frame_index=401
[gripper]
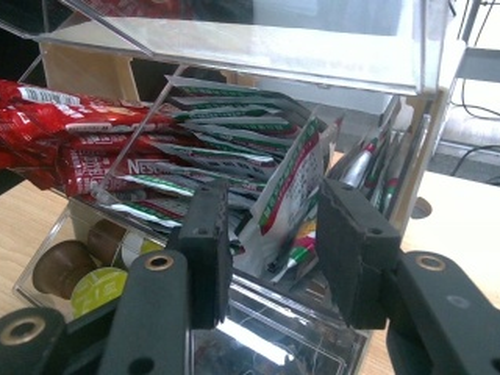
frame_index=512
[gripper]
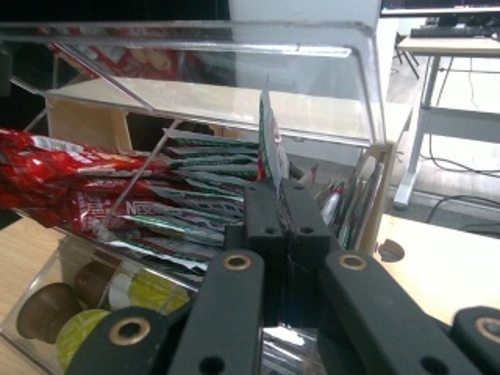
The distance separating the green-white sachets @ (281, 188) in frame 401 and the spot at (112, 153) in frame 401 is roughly 9.3 cm.
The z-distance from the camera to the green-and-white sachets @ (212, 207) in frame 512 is 19.9 cm.
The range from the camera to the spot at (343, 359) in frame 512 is 6.5 cm.
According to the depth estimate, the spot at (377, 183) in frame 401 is 13.6 cm from the camera.
